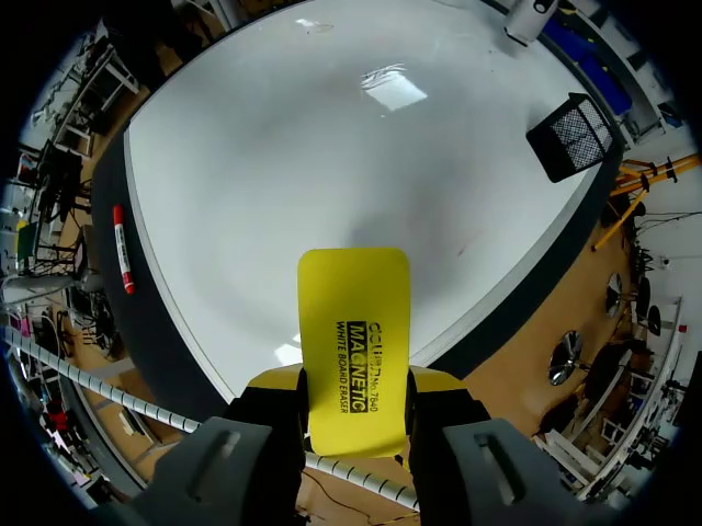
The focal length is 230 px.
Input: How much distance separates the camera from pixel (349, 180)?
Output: Roughly 0.195 m from the viewpoint.
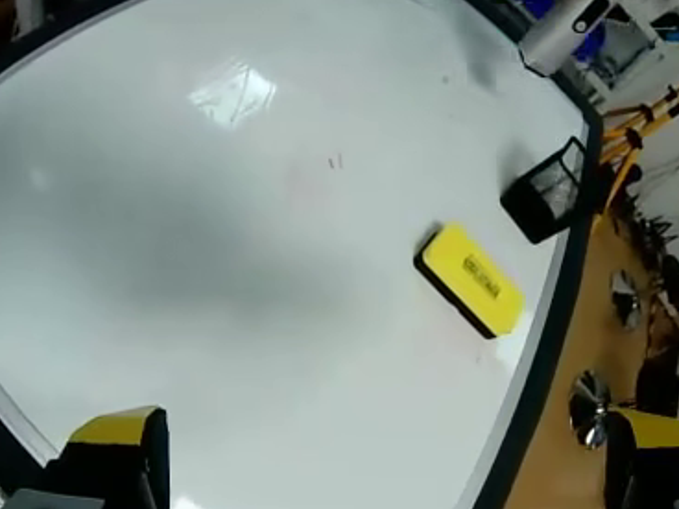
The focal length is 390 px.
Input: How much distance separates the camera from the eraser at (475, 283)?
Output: Roughly 0.325 m from the viewpoint.
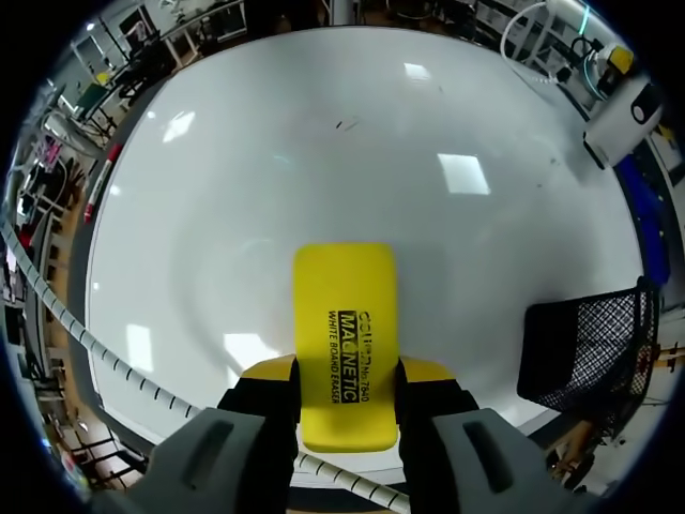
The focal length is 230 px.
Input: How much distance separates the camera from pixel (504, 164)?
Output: Roughly 0.153 m from the viewpoint.
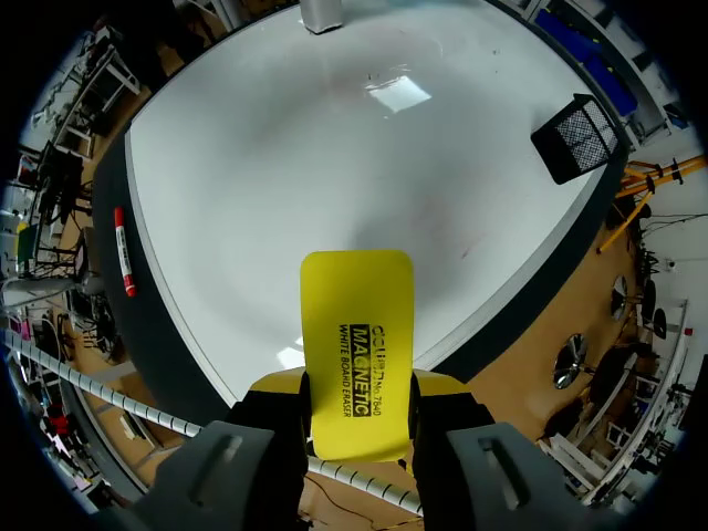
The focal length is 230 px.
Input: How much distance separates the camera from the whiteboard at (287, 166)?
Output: Roughly 0.196 m from the viewpoint.
